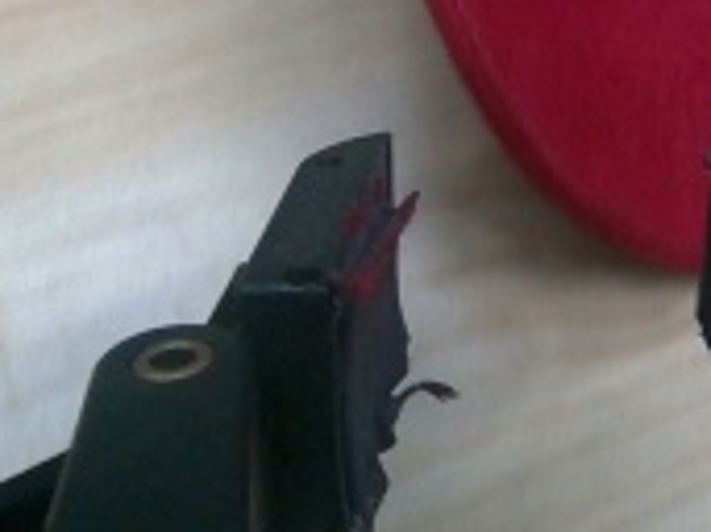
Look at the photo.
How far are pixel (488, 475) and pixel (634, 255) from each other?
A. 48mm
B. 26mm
A.
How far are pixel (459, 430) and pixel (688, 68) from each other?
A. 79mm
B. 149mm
A.
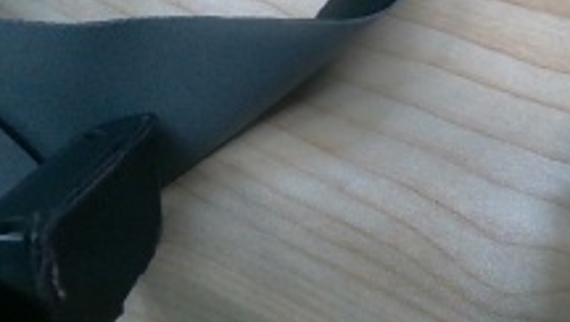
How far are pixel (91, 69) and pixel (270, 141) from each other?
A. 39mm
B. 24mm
A.
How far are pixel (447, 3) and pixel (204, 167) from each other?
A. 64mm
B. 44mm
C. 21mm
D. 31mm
A.
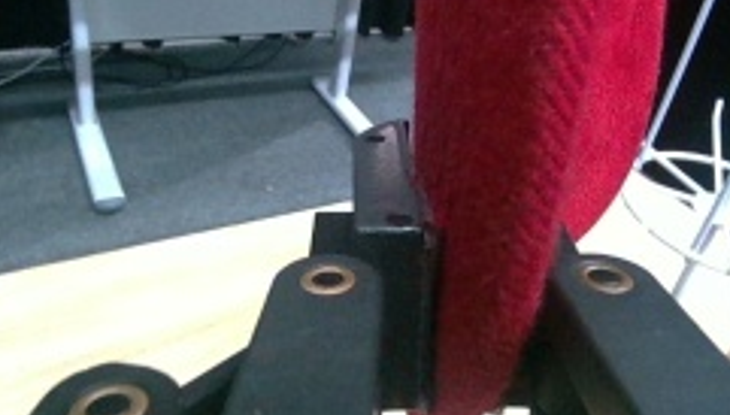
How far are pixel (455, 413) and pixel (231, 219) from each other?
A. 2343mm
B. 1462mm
B.
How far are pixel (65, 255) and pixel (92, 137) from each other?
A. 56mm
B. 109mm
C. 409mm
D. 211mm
C.
